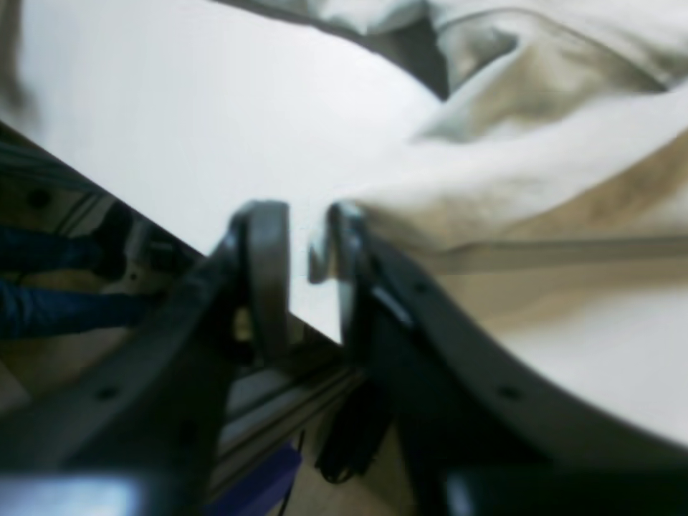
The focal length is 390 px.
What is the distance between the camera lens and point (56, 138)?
0.257 meters

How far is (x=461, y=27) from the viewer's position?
0.168 m

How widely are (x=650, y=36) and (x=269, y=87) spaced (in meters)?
0.158

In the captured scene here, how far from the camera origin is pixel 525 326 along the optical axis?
0.521 ft

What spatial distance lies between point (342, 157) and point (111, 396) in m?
0.155

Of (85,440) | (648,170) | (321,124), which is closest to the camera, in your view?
(85,440)

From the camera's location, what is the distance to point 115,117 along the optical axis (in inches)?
9.39

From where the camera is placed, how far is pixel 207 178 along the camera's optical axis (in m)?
0.211

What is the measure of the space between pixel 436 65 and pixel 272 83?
0.269 feet

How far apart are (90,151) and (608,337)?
294 mm

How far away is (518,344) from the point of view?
15.9 cm

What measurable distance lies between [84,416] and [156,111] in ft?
0.735

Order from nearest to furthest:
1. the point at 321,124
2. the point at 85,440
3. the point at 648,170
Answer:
the point at 85,440 → the point at 648,170 → the point at 321,124

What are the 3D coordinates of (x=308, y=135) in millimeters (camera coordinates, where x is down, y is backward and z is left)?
(-61, -195, 18)

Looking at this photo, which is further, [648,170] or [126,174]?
[126,174]

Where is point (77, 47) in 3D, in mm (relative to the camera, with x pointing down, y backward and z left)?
(-147, -257, 185)

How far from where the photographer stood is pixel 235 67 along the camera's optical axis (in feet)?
0.696

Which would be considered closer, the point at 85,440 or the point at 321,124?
the point at 85,440

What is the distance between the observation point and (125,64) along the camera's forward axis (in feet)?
0.787

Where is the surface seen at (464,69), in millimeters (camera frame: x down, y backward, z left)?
(-80, -171, -50)

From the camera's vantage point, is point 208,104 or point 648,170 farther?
point 208,104

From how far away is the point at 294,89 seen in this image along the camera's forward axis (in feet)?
0.653
